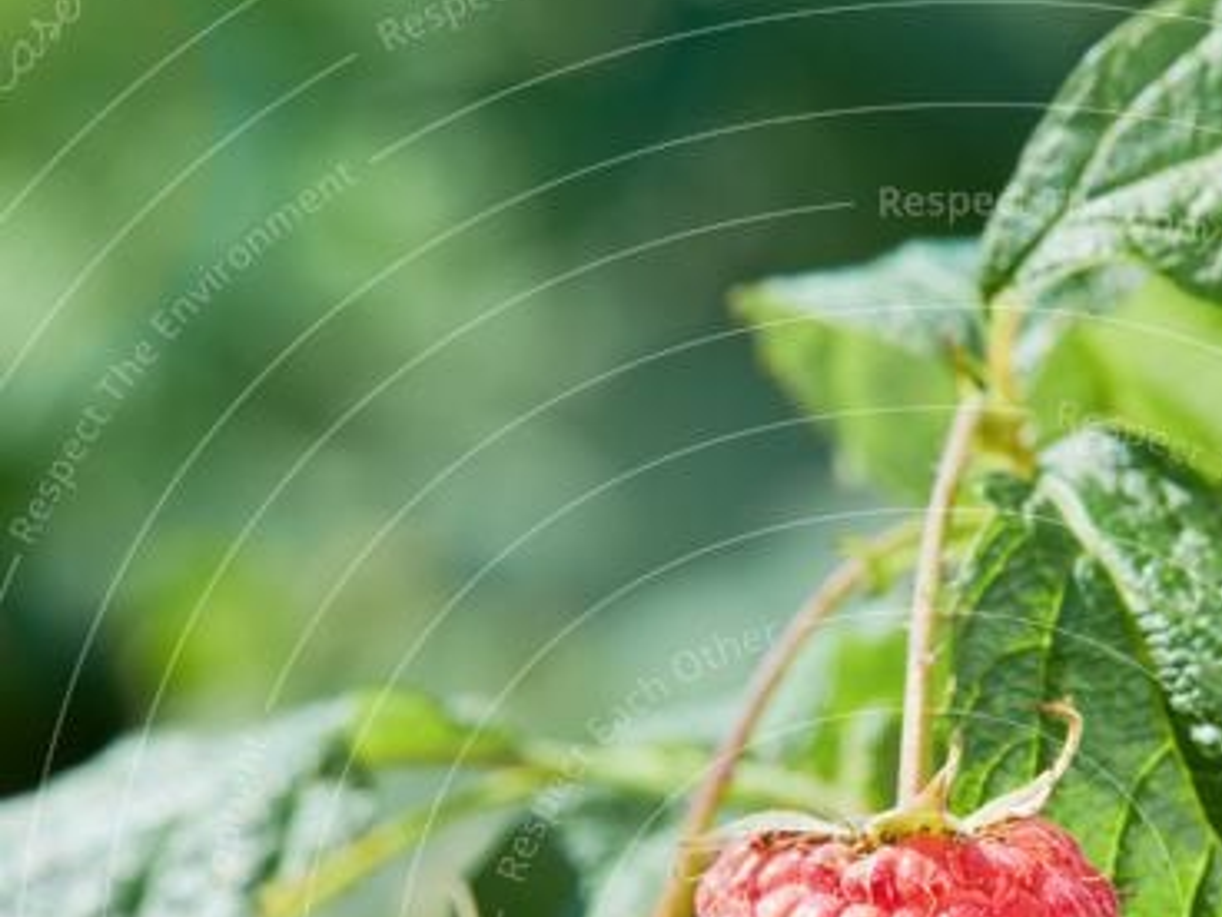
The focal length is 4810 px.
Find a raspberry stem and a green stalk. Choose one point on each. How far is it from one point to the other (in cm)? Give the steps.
Raspberry stem: pixel (718, 782), depth ≈ 25.5 cm
Green stalk: pixel (931, 603), depth ≈ 23.6 cm
Gap in the image plane ≈ 1.3 cm
Depth gap = 25.5 − 23.6 = 1.9 cm
Total distance = √(gap in the image plane² + depth gap²) = √(1.3² + 1.9²) = 2.3 cm
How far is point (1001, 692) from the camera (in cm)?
23.5
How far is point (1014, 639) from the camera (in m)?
0.237
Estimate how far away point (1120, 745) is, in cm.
23.6
